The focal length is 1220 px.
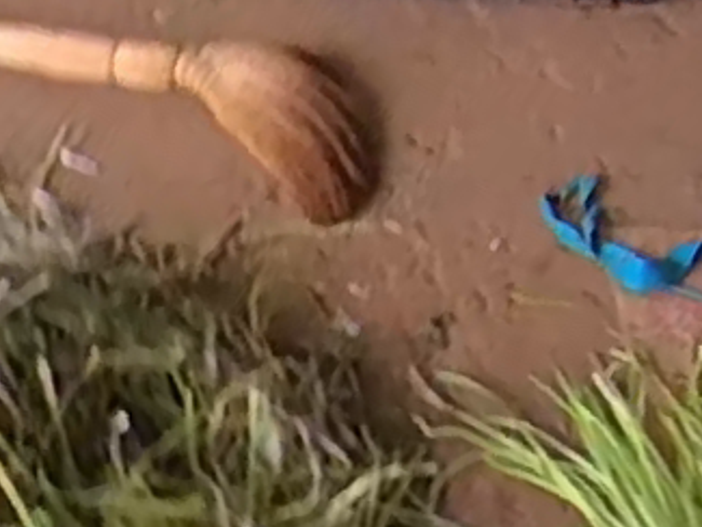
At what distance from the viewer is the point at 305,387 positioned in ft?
3.73

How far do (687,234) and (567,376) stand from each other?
1.010 ft

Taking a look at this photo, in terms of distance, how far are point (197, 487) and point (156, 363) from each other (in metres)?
0.13

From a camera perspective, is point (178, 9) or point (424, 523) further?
point (178, 9)

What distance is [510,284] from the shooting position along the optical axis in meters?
1.28

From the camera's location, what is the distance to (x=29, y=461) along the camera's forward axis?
943 mm

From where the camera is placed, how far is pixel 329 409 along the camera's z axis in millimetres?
1115

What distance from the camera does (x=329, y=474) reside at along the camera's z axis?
1034 mm

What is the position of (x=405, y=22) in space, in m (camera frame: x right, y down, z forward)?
(0.071, -0.311, 1.588)

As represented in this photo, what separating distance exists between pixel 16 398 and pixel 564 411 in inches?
18.92

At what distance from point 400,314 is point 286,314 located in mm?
116

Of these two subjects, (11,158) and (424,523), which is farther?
(11,158)

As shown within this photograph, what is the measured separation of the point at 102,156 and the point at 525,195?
48.0 cm

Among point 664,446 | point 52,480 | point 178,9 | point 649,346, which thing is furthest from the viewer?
point 178,9

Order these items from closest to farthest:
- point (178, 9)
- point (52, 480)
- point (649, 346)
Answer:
1. point (52, 480)
2. point (649, 346)
3. point (178, 9)

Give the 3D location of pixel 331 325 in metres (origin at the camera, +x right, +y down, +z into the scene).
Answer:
(-0.019, 0.063, 1.249)

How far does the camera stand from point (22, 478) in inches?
36.47

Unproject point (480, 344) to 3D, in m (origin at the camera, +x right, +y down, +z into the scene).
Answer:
(0.129, 0.081, 1.211)

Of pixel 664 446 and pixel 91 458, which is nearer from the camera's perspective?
pixel 91 458

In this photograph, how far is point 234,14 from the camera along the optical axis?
171.3 cm

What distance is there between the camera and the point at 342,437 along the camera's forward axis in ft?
3.49

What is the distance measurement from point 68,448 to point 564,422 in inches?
17.30

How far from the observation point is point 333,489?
1.03m
